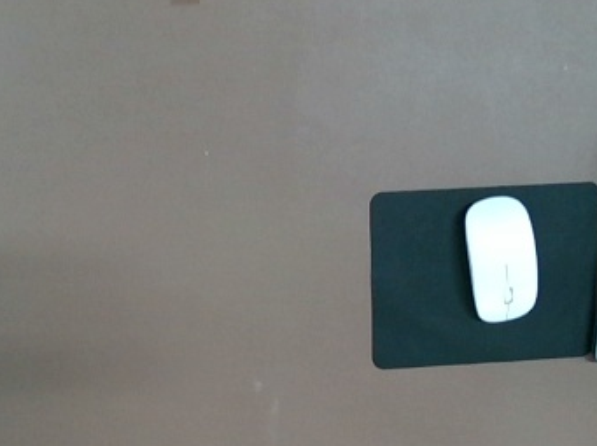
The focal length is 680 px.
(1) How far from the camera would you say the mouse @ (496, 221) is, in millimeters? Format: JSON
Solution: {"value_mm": 588}
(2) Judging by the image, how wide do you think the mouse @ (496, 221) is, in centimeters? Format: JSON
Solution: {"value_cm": 5.9}
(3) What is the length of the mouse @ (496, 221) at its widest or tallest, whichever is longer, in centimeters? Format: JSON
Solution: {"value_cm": 11.3}
